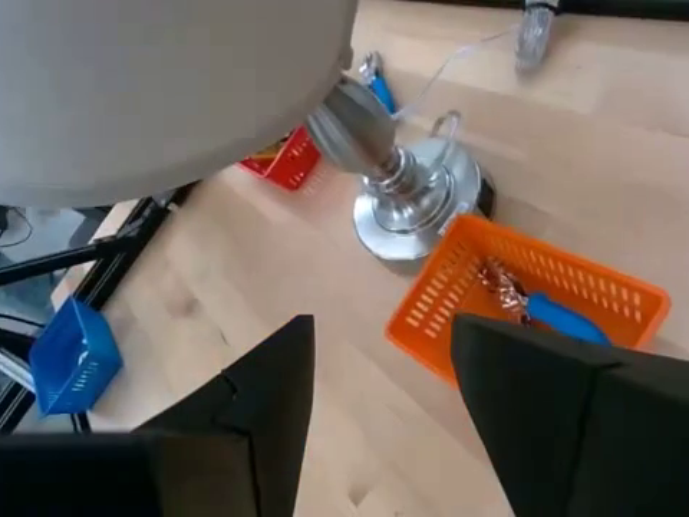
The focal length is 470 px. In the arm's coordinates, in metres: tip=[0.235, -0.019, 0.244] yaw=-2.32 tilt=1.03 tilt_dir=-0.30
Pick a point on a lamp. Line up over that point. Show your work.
Lamp: pixel (412, 194)
Where the gripper would land: (603, 452)
Offset right in the picture ≈ -0.089 m
Offset up in the picture ≈ 0.206 m
Picture right, in the arm's axes = (cos(yaw), sin(yaw)) = (cos(-2.32), sin(-2.32)) = (-0.681, -0.732)
Picture up, in the arm's axes = (-sin(yaw), cos(yaw)) = (0.732, -0.681)
Move = offset right × picture right + offset up × picture up = -0.089 × (-0.681, -0.732) + 0.206 × (0.732, -0.681) = (0.211, -0.075) m
Target = tip + move = (0.235, -0.019) + (0.211, -0.075) = (0.446, -0.094) m
Length of the move = √(0.211² + (-0.075)²) = 0.224 m
Lined up before moving (within 0.02 m)? 0.224 ≥ 0.02, so no
